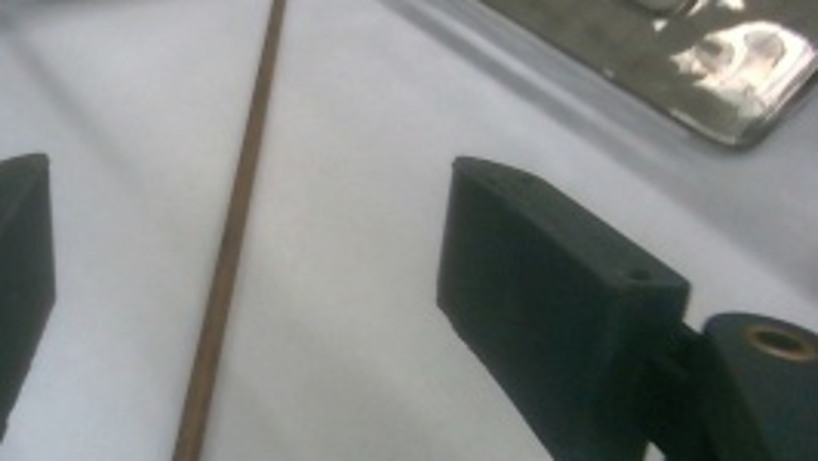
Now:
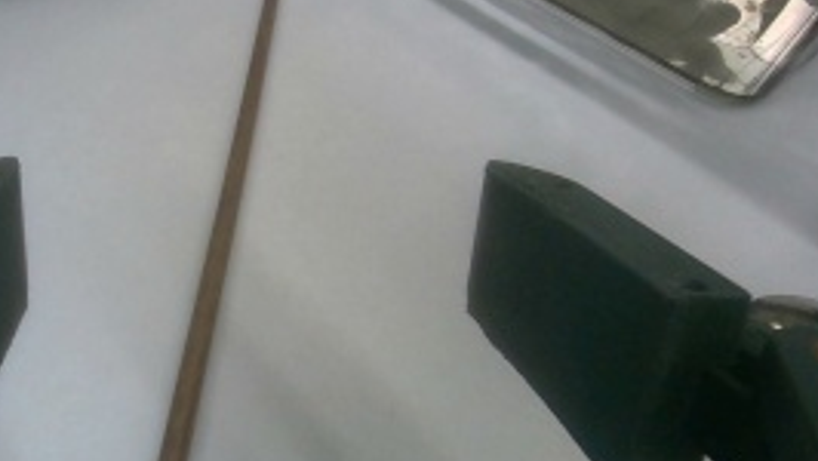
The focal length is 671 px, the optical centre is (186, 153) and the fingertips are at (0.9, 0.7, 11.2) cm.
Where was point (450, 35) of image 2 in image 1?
[450, 73]
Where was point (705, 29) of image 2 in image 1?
[700, 77]
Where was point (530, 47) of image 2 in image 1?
[530, 89]
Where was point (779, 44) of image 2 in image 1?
[774, 96]
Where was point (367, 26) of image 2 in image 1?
[368, 62]
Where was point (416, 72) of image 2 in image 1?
[417, 110]
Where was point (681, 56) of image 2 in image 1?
[676, 103]
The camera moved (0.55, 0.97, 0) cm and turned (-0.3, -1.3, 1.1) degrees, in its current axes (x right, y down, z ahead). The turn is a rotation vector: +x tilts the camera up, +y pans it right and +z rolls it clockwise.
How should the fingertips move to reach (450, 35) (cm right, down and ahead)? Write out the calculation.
Same point in image 1: (450, 73)
Lens distortion: small
Without the rotation = (450, 73) rotated by (0.3, 1.3, -1.1) degrees = (466, 63)
Disparity in y = 63 − 35 = 28 px
Pixels from centre = 63 − 153 = -90 px
Depth = (focal length × move down − pixels from centre × move ahead) / disparity = (671 × 0.97 − (-90) × 0) / 28 = (650.87 − 0) / 28 = 650.87 / 28 = 23.2 cm
Right of the camera = (x − centre x) × depth / focal length = (450 − 186) × 23.2 / 671 = 9.1 cm
Down from the camera = (y − centre y) × depth / focal length = (35 − 153) × 23.2 / 671 = -4.1 cm
From the fingertips = (right, down, depth) − fingertips = (9.1, -4.1, 23.2) − (0.9, 0.7, 11.2) = (8.2, -4.8, 12.0) cm
Between the fingers? no
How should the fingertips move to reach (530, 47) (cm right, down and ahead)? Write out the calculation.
Same point in image 1: (530, 89)
Lens distortion: small
Without the rotation = (530, 89) rotated by (0.3, 1.3, -1.1) degrees = (548, 78)
Disparity in y = 78 − 47 = 31 px
Pixels from centre = 78 − 153 = -75 px
Depth = (focal length × move down − pixels from centre × move ahead) / disparity = (671 × 0.97 − (-75) × 0) / 31 = (650.87 − 0) / 31 = 650.87 / 31 = 21.0 cm
Right of the camera = (x − centre x) × depth / focal length = (530 − 186) × 21.0 / 671 = 10.8 cm
Down from the camera = (y − centre y) × depth / focal length = (47 − 153) × 21.0 / 671 = -3.3 cm
From the fingertips = (right, down, depth) − fingertips = (10.8, -3.3, 21.0) − (0.9, 0.7, 11.2) = (9.9, -4.0, 9.8) cm
Between the fingers? no
